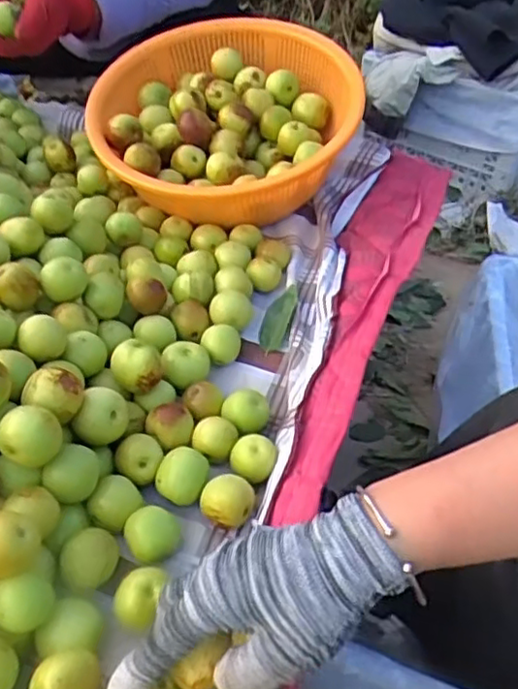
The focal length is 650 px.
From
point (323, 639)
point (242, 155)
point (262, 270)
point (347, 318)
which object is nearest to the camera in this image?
point (323, 639)

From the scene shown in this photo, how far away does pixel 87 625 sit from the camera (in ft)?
1.158

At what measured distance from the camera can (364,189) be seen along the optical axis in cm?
64.7

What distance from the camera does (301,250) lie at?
60.0 cm

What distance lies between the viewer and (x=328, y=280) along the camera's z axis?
555 mm

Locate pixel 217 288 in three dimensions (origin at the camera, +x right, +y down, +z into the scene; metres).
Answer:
(-0.034, -0.047, 0.543)

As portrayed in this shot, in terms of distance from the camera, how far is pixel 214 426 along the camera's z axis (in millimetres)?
439

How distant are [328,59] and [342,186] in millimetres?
129

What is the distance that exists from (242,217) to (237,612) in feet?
1.274

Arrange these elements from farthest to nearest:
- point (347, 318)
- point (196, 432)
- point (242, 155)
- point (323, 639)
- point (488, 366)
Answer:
point (488, 366)
point (242, 155)
point (347, 318)
point (196, 432)
point (323, 639)

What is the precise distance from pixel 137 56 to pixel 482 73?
88.0 centimetres

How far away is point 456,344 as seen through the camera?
30.80 inches

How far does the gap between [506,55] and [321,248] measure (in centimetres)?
92.1

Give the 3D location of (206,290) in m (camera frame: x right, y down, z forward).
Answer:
(-0.044, -0.045, 0.537)

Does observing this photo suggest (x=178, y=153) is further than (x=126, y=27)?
No

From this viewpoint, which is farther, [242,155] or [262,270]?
[242,155]

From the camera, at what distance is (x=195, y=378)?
482 millimetres

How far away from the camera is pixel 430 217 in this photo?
2.034 ft

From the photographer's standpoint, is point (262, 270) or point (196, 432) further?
point (262, 270)

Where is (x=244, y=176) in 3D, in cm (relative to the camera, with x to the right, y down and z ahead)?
(-1.3, -15.2, 58.7)

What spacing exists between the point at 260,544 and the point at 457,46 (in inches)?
50.32

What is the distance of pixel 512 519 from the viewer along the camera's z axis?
298 millimetres

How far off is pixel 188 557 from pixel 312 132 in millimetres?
433
